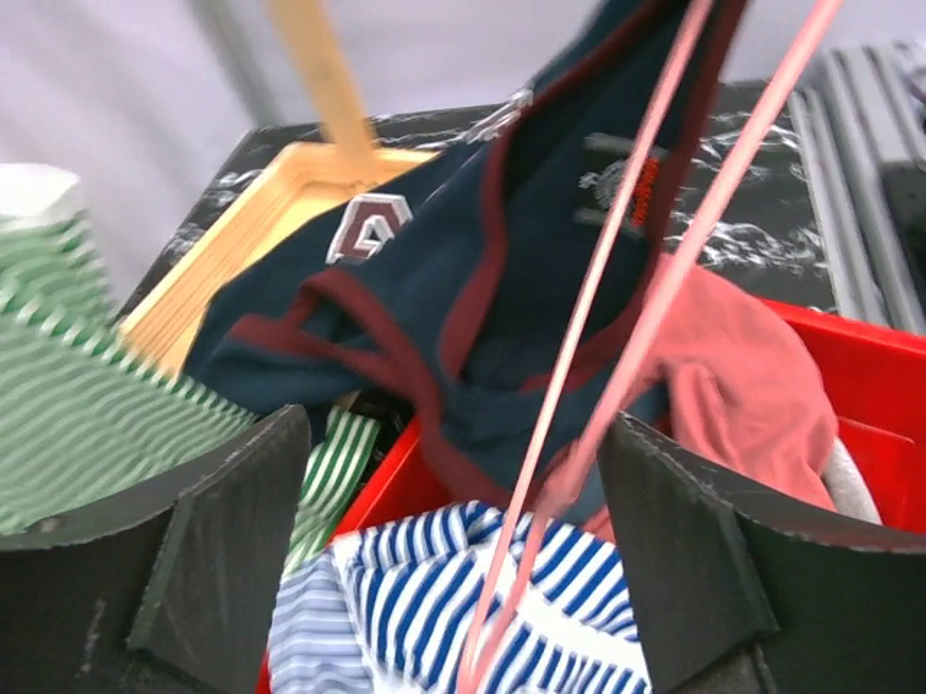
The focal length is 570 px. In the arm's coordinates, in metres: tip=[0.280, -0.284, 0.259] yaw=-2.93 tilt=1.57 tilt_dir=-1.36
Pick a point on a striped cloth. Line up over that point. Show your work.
Striped cloth: pixel (371, 618)
Spot straight below the gripper: (522, 577)
Gap right in the picture: about -0.068 m
Gap up in the picture: about -0.011 m
Picture right, in the arm's axes = (cos(yaw), sin(yaw)) = (cos(-2.93), sin(-2.93)) = (-0.978, -0.210)
Picture up, in the arm's axes = (-sin(yaw), cos(yaw)) = (0.210, -0.978)
Move = gap right * picture right + gap up * picture up = -0.068 * (-0.978, -0.210) + (-0.011) * (0.210, -0.978) = (0.064, 0.025) m
New position = tip + move = (0.280, -0.284) + (0.064, 0.025) = (0.344, -0.259) m
Length of the move = sqrt(0.064^2 + 0.025^2) = 0.069 m
Lined up before moving (within 0.02 m)? 0.069 >= 0.02, so no
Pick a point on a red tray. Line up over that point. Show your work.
Red tray: pixel (873, 367)
Spot straight below the gripper: (522, 577)
Gap right in the picture: about 0.211 m
Gap up in the picture: about 0.129 m
Picture right, in the arm's axes = (cos(yaw), sin(yaw)) = (cos(-2.93), sin(-2.93)) = (-0.978, -0.210)
Picture up, in the arm's axes = (-sin(yaw), cos(yaw)) = (0.210, -0.978)
Move = gap right * picture right + gap up * picture up = 0.211 * (-0.978, -0.210) + 0.129 * (0.210, -0.978) = (-0.179, -0.170) m
New position = tip + move = (0.280, -0.284) + (-0.179, -0.170) = (0.101, -0.454) m
Length of the move = sqrt((-0.179)^2 + (-0.170)^2) = 0.247 m
Lined up before moving (within 0.02 m)? 0.247 >= 0.02, so no
